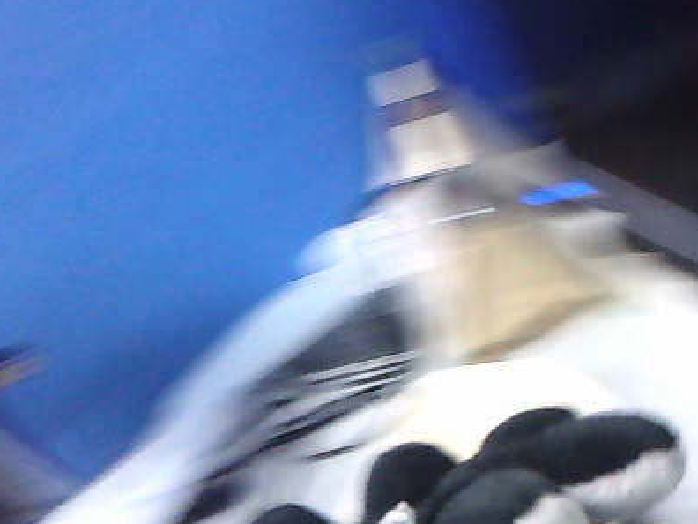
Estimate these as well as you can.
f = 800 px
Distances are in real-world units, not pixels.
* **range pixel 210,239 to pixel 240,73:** 12.5cm.
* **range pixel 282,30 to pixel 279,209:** 13.4cm.
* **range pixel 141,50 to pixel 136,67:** 1.2cm.
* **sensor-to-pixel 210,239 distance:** 61.4cm.
